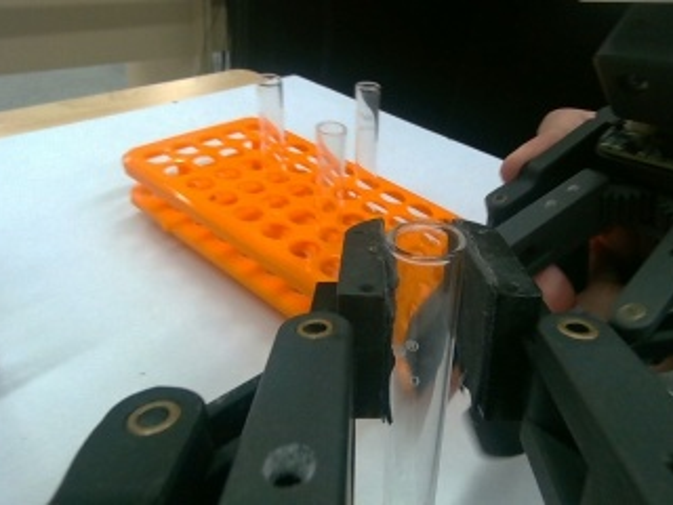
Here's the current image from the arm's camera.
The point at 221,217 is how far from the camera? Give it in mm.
270 mm
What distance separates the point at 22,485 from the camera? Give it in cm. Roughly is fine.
19 cm
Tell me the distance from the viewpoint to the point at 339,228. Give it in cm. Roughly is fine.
28 cm
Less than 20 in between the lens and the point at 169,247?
Yes
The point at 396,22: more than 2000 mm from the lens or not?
No
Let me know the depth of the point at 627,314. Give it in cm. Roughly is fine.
11 cm
